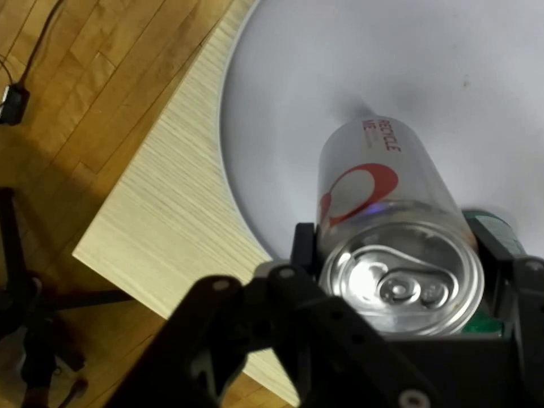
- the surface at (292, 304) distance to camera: 10 cm
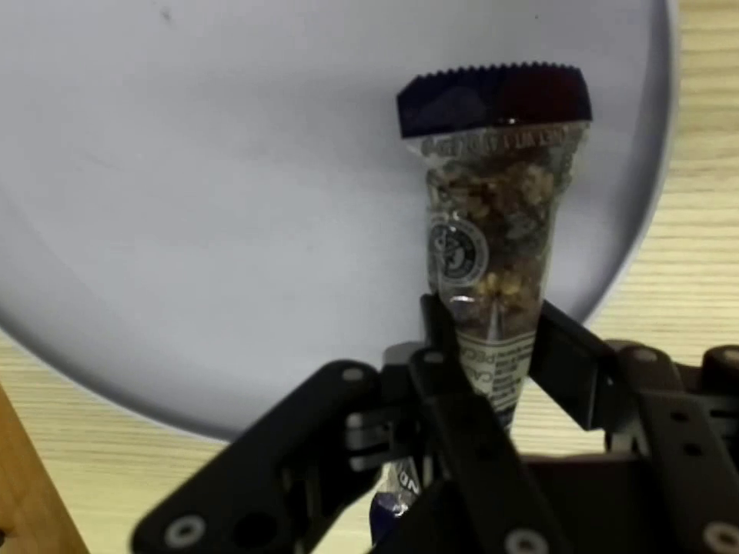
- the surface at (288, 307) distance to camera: 22 cm
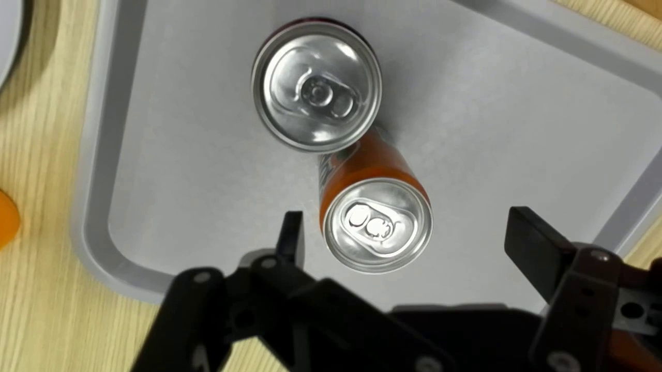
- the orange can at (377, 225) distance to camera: 18 cm
